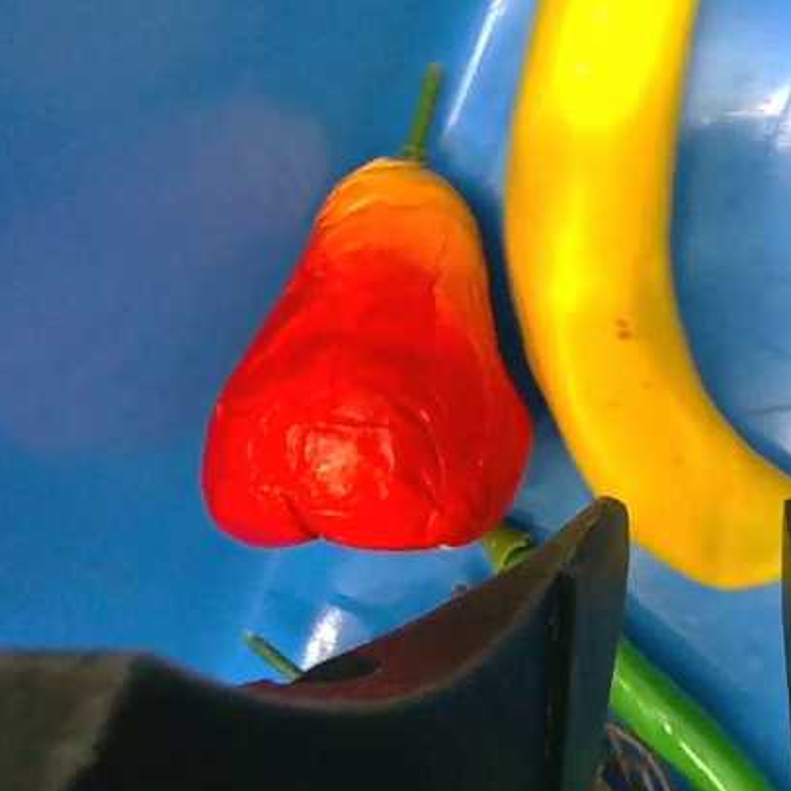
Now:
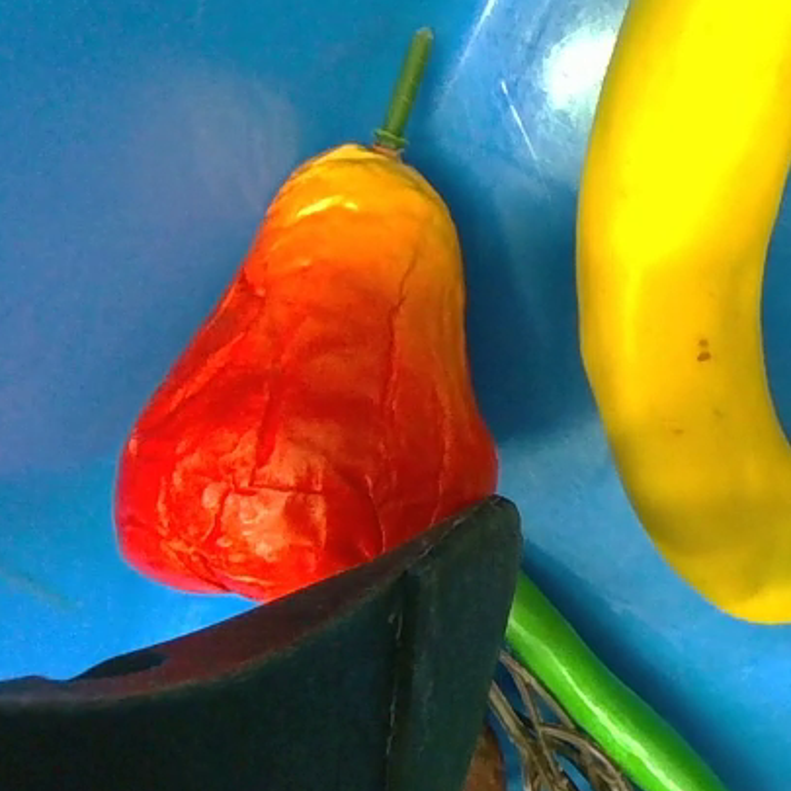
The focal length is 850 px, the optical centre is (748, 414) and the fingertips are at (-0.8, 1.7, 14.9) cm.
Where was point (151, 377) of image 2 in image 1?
[223, 361]
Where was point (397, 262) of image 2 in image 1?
[432, 243]
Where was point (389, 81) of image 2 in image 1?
[410, 106]
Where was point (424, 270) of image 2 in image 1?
[454, 250]
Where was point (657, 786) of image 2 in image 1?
[684, 759]
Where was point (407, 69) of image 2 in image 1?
[424, 94]
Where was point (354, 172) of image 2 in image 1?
[388, 176]
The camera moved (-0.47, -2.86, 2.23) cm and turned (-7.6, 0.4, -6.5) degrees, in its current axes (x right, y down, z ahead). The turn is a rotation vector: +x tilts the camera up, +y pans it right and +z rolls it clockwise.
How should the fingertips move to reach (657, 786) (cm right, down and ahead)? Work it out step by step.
Same point in image 1: (684, 759)
Lens distortion: small
Without the rotation = (684, 759) rotated by (7.6, -0.4, 6.5) degrees = (650, 625)
Disparity in y = 625 - 786 = -161 px
Pixels from centre = 625 - 414 = 211 px
Depth = (focal length * move down - pixels from centre * move ahead) / disparity = (850 * (-2.86) - 211 * 2.23) / (-161) = (-2431 - 470.53) / (-161) = -2901.53 / (-161) = 18.0 cm
Right of the camera = (x - centre x) * depth / focal length = (657 - 748) * 18.0 / 850 = -1.9 cm
Down from the camera = (y - centre y) * depth / focal length = (786 - 414) * 18.0 / 850 = 7.9 cm
From the fingertips = (right, down, depth) - fingertips = (-1.9, 7.9, 18.0) - (-0.8, 1.7, 14.9) = (-1.1, 6.2, 3.1) cm
Between the fingers? no
